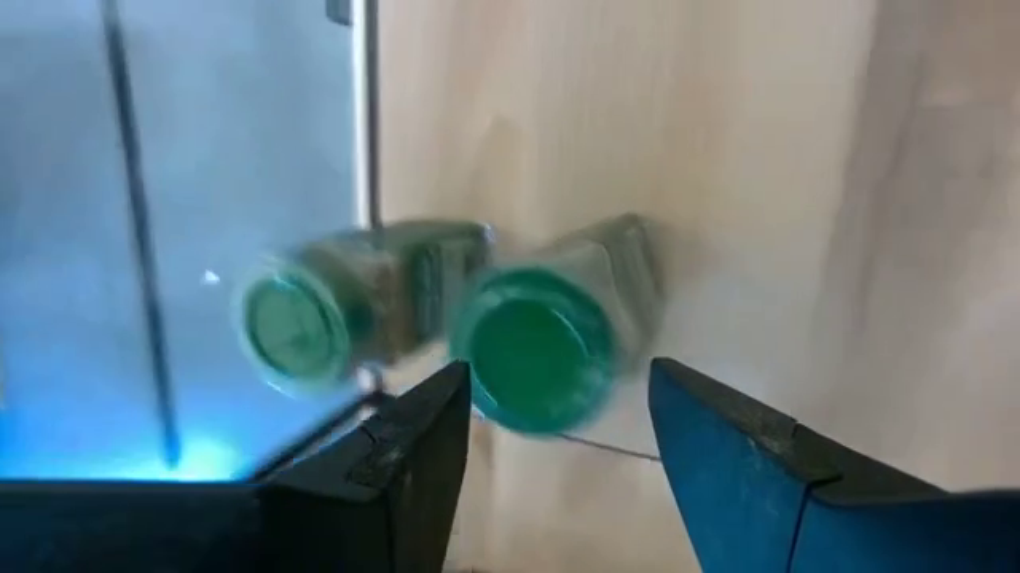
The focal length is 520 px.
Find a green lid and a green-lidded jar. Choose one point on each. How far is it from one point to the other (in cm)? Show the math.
Green lid: at (533, 339), depth ≈ 12.7 cm
Green-lidded jar: at (345, 301), depth ≈ 14.3 cm
Gap across the image ≈ 5.2 cm
Depth gap = 14.3 - 12.7 = 1.6 cm
Straight-line distance = sqrt(gap across the image^2 + depth gap^2) = sqrt(5.2^2 + 1.6^2) = 5.4 cm
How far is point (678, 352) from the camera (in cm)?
21.7
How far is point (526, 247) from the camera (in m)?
0.228
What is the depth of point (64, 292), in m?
1.750
